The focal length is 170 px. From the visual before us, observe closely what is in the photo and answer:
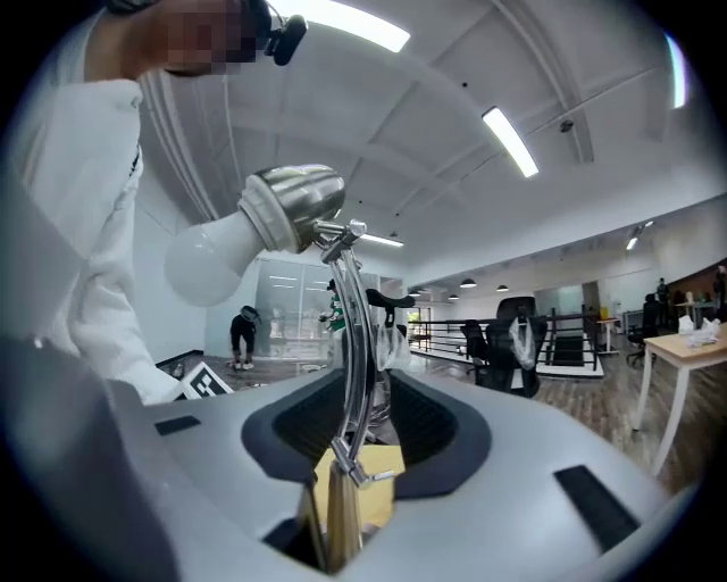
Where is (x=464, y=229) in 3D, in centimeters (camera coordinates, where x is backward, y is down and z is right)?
(-372.7, -140.0, 239.4)

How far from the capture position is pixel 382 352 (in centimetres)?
93.5

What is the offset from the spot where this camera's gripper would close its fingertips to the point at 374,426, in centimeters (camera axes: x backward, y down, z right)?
(-76.1, 78.9, 6.2)

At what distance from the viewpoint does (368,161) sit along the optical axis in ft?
9.143

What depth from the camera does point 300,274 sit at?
4.365 metres

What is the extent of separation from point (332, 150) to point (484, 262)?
12.134 ft

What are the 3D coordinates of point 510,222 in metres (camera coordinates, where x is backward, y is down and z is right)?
(-2.684, -1.276, 2.869)

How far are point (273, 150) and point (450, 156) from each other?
10.394 feet

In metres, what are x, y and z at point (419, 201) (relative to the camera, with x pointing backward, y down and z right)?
(-3.741, -2.017, 1.292)

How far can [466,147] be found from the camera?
2.136 m

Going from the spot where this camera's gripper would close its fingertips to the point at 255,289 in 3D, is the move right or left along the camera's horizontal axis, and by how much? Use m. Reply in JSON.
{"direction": "left", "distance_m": 2.734}

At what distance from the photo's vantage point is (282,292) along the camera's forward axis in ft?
13.394

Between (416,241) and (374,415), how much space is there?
5.182m

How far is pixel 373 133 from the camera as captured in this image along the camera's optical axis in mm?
2167

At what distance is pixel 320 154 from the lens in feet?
8.572

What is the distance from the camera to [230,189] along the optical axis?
2957 mm

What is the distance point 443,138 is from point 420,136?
36.7 cm

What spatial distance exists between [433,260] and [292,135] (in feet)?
14.163

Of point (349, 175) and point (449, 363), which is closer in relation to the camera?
point (349, 175)

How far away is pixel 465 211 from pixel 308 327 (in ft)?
15.865

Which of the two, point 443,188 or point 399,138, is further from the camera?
point 443,188

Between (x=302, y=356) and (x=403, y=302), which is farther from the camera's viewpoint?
(x=302, y=356)

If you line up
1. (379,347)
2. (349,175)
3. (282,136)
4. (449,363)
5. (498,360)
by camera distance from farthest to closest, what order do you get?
1. (449,363)
2. (349,175)
3. (282,136)
4. (498,360)
5. (379,347)

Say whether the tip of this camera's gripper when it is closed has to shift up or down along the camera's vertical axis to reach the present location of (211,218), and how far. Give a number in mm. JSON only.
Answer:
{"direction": "up", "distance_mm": 1464}

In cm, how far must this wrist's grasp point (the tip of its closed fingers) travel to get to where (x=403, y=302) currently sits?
96.3

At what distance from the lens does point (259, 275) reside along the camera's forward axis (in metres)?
3.961

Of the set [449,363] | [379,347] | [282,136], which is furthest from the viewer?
[449,363]
